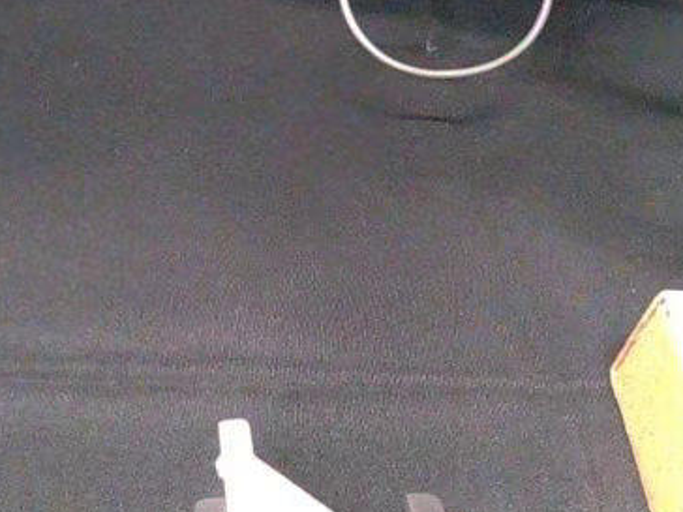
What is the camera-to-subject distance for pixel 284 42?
34.4 cm

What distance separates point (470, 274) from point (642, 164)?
0.333 feet

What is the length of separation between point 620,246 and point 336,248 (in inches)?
4.08

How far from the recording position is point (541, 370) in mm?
240

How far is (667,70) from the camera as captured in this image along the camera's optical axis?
14.11 inches

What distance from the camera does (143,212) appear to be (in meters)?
0.267

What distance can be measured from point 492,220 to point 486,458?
9.7cm

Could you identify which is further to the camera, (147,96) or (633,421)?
(147,96)

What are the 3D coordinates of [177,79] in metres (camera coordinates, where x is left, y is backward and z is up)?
(0.072, -0.319, 0.077)

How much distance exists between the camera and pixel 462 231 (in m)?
0.277

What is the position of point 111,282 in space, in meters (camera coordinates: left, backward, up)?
(0.078, -0.244, -0.009)

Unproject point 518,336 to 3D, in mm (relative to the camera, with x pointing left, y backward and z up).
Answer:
(-57, -248, -26)

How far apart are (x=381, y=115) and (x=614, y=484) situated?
0.171 metres

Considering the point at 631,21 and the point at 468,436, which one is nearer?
the point at 468,436

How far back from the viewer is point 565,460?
22.0 centimetres

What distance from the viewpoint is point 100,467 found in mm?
201

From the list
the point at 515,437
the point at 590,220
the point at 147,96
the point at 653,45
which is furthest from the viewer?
the point at 653,45

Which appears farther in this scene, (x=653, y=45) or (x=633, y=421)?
(x=653, y=45)

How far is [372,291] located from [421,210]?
0.146 feet

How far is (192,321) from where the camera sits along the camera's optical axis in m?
0.238

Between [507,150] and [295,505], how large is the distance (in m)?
0.199

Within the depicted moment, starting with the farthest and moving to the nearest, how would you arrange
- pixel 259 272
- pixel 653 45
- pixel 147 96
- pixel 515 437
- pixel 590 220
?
pixel 653 45
pixel 147 96
pixel 590 220
pixel 259 272
pixel 515 437

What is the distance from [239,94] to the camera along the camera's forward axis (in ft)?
1.038
